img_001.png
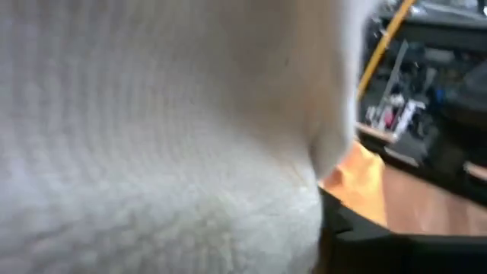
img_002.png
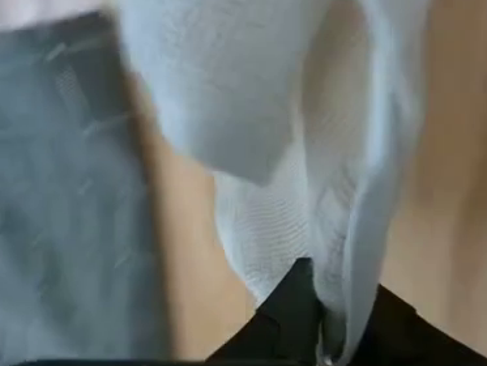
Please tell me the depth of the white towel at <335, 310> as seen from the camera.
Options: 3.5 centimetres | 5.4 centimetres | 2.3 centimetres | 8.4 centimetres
8.4 centimetres
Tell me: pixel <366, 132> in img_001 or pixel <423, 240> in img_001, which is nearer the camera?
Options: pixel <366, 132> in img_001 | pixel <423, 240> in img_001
pixel <423, 240> in img_001
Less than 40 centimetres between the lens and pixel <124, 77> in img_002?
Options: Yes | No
Yes
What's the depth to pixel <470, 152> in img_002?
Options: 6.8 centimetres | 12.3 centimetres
12.3 centimetres
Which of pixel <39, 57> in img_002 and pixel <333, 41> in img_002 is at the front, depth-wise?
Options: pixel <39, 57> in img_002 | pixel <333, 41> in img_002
pixel <333, 41> in img_002
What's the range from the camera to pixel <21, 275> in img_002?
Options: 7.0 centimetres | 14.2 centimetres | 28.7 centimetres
28.7 centimetres
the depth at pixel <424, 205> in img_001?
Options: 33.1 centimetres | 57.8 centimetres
33.1 centimetres
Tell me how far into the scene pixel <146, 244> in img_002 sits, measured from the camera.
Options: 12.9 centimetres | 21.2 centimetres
21.2 centimetres
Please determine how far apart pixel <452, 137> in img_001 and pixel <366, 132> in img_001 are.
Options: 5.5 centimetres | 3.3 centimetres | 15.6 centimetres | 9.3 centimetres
15.6 centimetres
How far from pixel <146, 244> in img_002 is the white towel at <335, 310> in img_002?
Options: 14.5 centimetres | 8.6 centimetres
14.5 centimetres
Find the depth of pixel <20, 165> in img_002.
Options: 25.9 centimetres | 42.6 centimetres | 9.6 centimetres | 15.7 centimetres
25.9 centimetres
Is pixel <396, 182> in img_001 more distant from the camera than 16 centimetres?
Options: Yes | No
Yes
